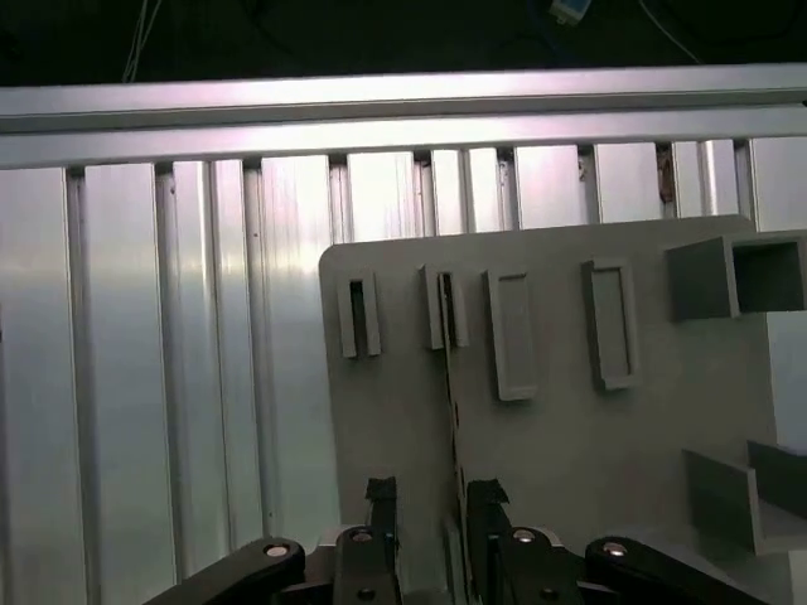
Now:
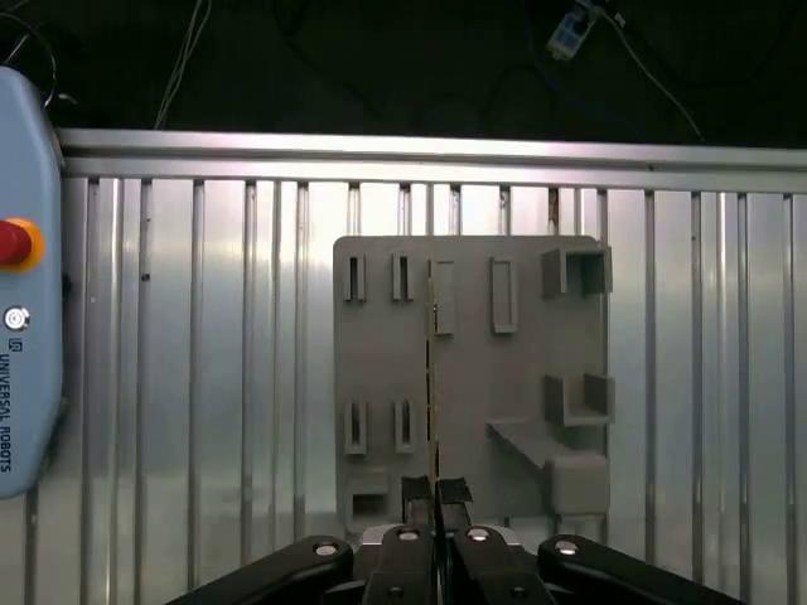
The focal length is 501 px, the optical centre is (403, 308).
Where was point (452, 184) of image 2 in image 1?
[498, 147]
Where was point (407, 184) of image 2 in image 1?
[426, 152]
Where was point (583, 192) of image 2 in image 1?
[710, 146]
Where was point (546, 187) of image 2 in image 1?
[652, 142]
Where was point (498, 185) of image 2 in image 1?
[575, 144]
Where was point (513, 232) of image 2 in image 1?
[608, 217]
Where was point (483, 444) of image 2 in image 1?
hidden
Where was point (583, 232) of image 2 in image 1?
[716, 209]
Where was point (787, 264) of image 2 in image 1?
out of view
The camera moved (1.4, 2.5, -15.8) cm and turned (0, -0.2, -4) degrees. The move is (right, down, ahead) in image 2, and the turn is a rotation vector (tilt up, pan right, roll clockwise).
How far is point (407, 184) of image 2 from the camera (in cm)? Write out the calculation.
Match in image 1: (426, 152)
Lens distortion: small
With the camera's turn undone = (426, 152) rotated by (0, 0.2, 4) degrees = (439, 154)
Shift in x = 439 - 407 = 32 px
Pixels from centre = 439 - 403 = 36 px
Depth = (focal length · move right - pixels from centre · move ahead) / shift = (501 · 1.4 - 36 · (-15.8)) / 32 = (701.4 - (-568.8)) / 32 = 1270.2 / 32 = 39.7 cm
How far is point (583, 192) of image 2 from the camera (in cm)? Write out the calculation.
Match in image 1: (710, 146)
Lens distortion: small
With the camera's turn undone = (710, 146) rotated by (0, 0.2, 4) degrees = (723, 168)
Shift in x = 723 - 583 = 140 px
Pixels from centre = 723 - 403 = 320 px
Depth = (focal length · move right - pixels from centre · move ahead) / shift = (501 · 1.4 - 320 · (-15.8)) / 140 = (701.4 - (-5056)) / 140 = 5757.4 / 140 = 41.1 cm
